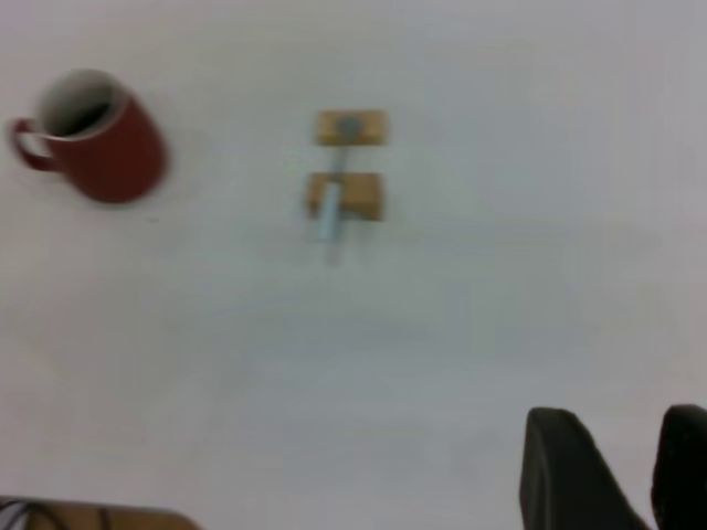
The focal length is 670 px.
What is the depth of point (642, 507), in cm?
43.4
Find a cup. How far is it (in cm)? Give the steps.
Position in the image: (105, 149)
Opposite edges: (62, 174), (139, 103)
Size in the image = sqrt((139 - 62)**2 + (174 - 103)**2) = 105 px
Real size ~ 8.8 cm
Depth = focal length * real size / size in the image = 670 * 8.8 / 105 = 56.2 cm
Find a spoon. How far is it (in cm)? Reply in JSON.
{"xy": [331, 211], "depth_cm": 53.3}
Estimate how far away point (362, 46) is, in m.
0.669
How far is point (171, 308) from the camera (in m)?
0.548
